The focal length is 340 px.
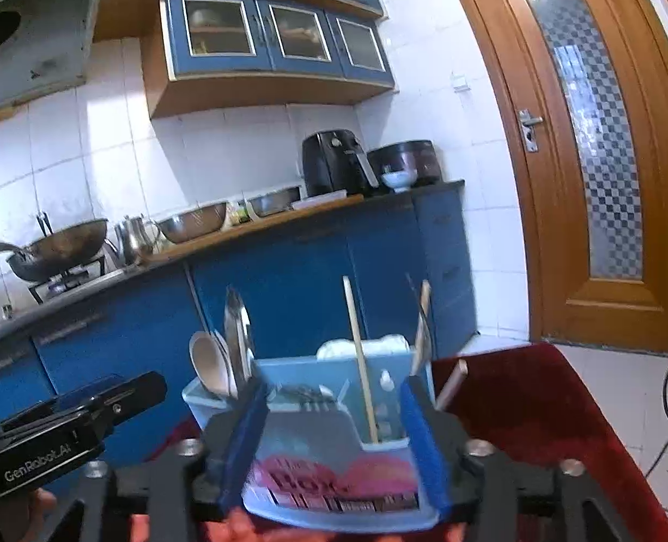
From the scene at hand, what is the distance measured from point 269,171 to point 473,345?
1268 millimetres

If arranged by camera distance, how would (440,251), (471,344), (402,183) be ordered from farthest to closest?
1. (471,344)
2. (440,251)
3. (402,183)

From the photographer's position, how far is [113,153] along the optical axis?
95.7cm

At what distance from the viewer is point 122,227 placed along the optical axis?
2.999ft

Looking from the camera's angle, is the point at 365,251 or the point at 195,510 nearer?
the point at 195,510

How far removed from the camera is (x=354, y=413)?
0.823 feet

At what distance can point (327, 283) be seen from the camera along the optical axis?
0.941 meters

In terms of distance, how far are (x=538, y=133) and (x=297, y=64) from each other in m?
0.994

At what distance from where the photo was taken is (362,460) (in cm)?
19.5

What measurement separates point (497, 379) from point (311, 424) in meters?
0.295

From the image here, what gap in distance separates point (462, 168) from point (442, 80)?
1.458 feet

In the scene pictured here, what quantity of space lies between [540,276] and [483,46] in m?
1.062

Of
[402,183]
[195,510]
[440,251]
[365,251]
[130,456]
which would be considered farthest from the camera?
[440,251]

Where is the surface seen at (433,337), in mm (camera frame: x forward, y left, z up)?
(1332, -418, -271)

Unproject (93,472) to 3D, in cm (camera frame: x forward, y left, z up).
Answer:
(5.9, 6.4, -5.2)

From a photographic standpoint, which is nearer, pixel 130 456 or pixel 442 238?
pixel 130 456

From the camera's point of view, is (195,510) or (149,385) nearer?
(195,510)

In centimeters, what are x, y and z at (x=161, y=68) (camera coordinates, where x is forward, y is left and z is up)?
(84.3, 55.6, 67.9)

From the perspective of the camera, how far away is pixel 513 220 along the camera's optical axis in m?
1.334

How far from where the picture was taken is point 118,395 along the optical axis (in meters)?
0.136

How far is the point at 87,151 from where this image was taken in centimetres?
89.0

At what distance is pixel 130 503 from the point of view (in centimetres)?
5.9

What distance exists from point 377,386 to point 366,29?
68.85 inches
